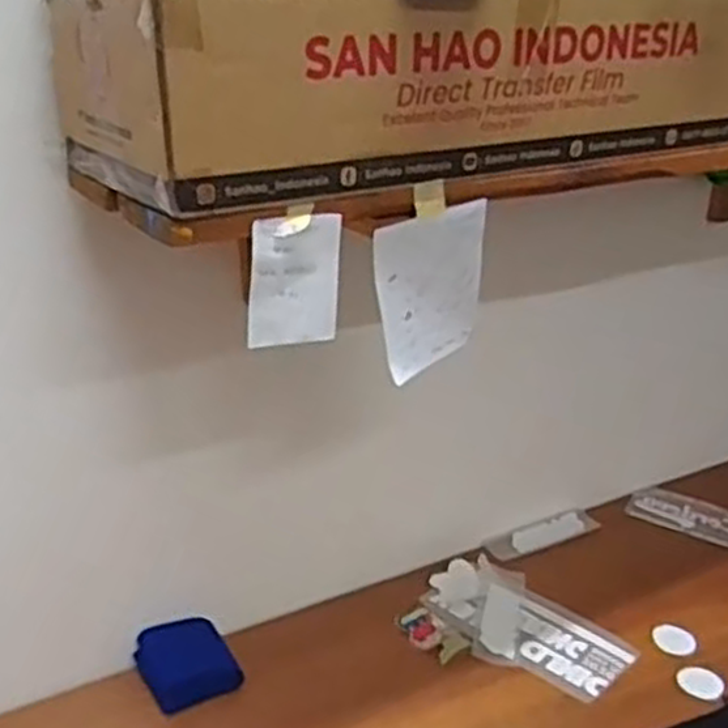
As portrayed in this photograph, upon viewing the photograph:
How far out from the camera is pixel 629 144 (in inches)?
34.96

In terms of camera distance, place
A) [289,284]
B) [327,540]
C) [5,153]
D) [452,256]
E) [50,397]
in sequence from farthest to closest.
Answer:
[327,540]
[50,397]
[5,153]
[452,256]
[289,284]

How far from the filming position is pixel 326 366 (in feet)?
4.13

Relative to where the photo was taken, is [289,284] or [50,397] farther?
[50,397]

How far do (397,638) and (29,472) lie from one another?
1.742ft

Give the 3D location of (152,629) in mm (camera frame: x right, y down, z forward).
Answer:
(-279, 350, 1195)

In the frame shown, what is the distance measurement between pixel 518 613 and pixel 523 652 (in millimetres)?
79

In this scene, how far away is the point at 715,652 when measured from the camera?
1239 mm

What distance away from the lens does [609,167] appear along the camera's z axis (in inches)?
34.73

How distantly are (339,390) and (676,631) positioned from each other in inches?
22.40

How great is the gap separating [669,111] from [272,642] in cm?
81.3

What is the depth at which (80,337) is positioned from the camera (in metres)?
1.06

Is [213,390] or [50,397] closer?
[50,397]

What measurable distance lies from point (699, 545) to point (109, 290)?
1002 mm

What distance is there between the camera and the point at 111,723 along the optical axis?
1098 mm

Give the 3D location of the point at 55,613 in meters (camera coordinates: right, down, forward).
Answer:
(-0.385, 0.312, 1.128)

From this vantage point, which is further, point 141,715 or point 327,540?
point 327,540

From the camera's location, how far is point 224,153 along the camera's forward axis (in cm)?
67.9

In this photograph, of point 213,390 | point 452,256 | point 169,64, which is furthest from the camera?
point 213,390

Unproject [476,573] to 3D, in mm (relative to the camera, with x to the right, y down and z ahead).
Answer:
(167, 312, 1369)

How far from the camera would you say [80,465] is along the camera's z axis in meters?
1.11

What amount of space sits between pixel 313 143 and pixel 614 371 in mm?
993

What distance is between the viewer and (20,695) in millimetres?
1113
